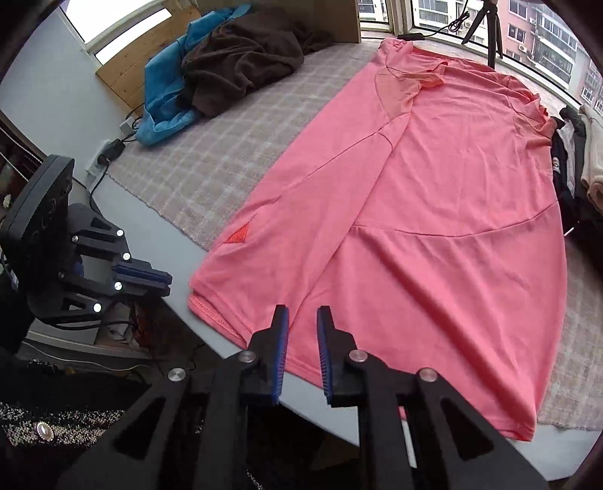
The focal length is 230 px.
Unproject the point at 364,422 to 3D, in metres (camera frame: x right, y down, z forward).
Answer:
(0.018, 0.051, 0.054)

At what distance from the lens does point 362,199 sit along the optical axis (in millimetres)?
210

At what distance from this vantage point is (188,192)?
0.962ft

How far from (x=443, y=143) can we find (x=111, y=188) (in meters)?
0.652

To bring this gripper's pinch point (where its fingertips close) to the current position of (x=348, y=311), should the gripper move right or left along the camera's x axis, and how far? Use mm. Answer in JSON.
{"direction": "right", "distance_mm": 35}

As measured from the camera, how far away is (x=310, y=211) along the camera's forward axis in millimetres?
217

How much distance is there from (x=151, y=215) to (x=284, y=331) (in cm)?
31.7

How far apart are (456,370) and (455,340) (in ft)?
0.084

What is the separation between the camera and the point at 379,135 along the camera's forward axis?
0.235 meters

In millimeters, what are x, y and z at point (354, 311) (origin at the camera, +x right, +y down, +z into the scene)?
(42, 48, 178)

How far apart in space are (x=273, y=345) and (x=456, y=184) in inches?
9.02

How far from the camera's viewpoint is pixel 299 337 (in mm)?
182

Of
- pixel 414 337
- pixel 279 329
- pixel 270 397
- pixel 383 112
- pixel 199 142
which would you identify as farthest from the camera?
pixel 199 142

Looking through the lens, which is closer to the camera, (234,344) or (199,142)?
(234,344)

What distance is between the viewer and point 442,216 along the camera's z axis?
0.187 metres

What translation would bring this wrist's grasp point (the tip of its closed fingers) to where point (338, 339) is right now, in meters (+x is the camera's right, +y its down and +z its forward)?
(0.014, 0.001, -0.036)

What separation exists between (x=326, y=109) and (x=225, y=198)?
0.182 m

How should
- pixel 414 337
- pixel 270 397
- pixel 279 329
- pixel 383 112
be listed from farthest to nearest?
pixel 383 112 → pixel 414 337 → pixel 279 329 → pixel 270 397

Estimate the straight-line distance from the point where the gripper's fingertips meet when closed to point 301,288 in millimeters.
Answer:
64

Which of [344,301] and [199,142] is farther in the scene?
[199,142]

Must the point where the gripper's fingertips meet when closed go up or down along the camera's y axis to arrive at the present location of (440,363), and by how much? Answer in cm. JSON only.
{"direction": "down", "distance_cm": 5.2}

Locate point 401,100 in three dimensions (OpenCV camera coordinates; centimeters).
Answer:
(13.8, -21.0, 25.1)

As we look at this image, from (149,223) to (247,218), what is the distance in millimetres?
188

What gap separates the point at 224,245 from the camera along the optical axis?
225 mm

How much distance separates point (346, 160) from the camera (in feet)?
0.758

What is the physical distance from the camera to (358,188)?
215 mm
